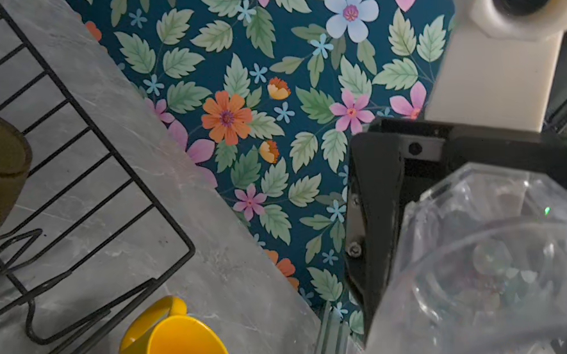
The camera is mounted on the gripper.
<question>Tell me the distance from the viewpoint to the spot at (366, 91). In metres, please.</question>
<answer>0.713 metres</answer>
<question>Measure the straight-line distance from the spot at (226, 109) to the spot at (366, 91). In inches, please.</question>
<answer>9.6 inches</answer>
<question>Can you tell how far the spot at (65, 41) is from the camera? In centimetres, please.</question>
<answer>65.6 centimetres</answer>
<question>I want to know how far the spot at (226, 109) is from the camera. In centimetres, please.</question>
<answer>77.5 centimetres</answer>
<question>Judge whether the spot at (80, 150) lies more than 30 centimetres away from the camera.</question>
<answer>yes</answer>
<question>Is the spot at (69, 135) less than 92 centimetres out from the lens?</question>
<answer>yes</answer>
